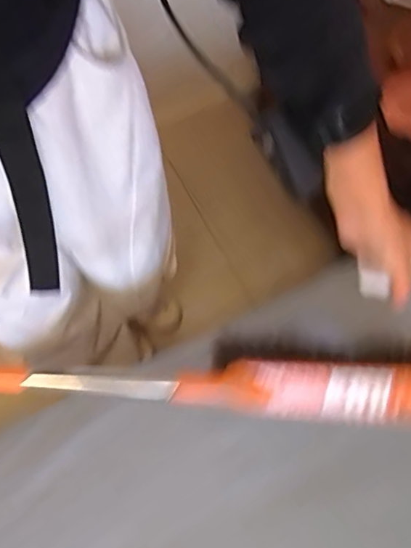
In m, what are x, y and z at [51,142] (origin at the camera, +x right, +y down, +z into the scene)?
(-0.132, -0.111, 0.450)

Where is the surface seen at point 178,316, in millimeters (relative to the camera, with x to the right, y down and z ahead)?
(-64, 101, 1201)

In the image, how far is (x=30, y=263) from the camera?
0.53m

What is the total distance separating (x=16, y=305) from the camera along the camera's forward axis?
2.110ft

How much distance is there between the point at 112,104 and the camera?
492mm

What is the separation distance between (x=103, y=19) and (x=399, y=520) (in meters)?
0.57

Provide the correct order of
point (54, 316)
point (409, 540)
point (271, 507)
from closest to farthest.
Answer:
point (409, 540), point (271, 507), point (54, 316)

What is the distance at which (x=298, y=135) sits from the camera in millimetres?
432

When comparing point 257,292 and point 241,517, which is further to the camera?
point 257,292

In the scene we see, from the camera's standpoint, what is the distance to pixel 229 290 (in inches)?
51.98

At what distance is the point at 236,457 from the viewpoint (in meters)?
0.65

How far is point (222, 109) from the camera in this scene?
1377 mm

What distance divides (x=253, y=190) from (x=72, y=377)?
0.93 m

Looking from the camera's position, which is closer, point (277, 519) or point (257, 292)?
point (277, 519)

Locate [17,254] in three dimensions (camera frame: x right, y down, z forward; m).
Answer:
(-0.211, -0.021, 0.581)

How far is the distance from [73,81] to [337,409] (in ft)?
1.29

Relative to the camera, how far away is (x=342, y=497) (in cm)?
59.0

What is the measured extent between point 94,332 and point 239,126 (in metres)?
0.71

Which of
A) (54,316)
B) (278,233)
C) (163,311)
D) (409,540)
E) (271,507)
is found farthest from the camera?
(278,233)

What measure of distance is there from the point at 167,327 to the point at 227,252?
0.26m

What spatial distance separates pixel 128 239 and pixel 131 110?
0.19m

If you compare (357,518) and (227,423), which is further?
(227,423)

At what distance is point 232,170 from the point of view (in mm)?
1356
